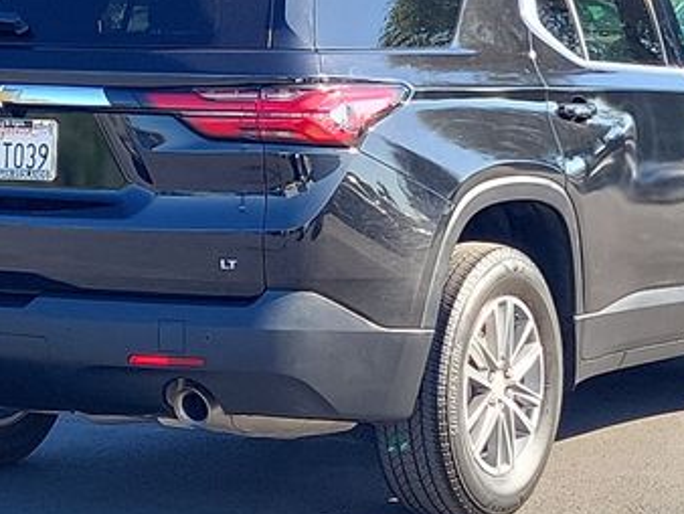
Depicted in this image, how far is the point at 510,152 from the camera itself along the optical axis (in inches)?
238

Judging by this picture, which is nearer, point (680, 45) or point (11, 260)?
point (11, 260)

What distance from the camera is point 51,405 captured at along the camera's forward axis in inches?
225

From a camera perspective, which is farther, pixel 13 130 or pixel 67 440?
pixel 67 440

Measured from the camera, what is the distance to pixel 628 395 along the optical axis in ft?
26.8

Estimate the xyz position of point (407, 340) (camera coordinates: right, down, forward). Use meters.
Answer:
(0.18, 0.23, 5.65)

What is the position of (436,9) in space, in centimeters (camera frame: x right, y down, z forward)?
(28, -74, 603)

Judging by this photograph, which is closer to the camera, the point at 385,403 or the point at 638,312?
the point at 385,403

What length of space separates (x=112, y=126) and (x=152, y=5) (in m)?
0.39

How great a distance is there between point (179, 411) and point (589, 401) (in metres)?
2.84

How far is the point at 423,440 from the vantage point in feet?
19.1

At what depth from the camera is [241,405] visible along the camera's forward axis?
552cm

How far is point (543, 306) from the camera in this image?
6.23 m

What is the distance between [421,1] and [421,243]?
790 millimetres

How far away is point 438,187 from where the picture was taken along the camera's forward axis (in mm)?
5726

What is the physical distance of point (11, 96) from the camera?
18.6 ft

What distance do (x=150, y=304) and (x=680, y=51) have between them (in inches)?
99.8

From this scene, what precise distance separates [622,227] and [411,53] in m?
1.16

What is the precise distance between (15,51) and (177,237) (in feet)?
2.54

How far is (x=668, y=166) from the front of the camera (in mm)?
6824

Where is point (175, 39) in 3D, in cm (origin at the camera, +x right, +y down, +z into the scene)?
(-46, -60, 560)
